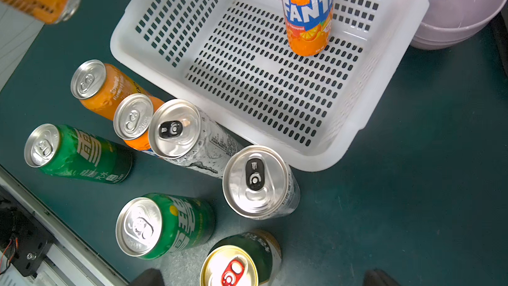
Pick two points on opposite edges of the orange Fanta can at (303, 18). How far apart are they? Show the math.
Real size: about 6.1 cm
Endpoints: (284, 18), (331, 18)
Size in the image = 331 - 284 = 47 px
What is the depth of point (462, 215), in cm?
25.7
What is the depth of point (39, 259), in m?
0.358
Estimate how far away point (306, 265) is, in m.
0.280
